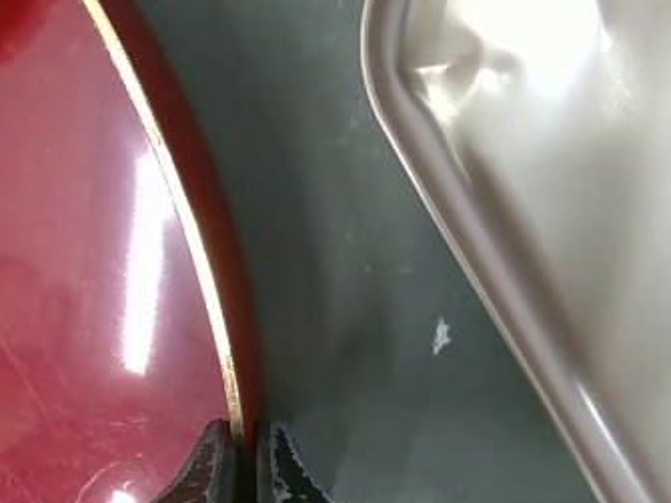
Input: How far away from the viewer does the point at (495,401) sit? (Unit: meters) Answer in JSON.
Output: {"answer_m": 0.135}
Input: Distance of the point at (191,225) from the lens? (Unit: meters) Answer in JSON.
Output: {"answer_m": 0.127}
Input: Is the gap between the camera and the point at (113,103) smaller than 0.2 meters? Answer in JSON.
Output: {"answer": true}
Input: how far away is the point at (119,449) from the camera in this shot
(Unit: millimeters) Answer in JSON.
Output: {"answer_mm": 159}
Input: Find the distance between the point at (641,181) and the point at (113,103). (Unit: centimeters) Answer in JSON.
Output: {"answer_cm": 8.8}
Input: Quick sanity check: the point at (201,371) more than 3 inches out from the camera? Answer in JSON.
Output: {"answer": true}
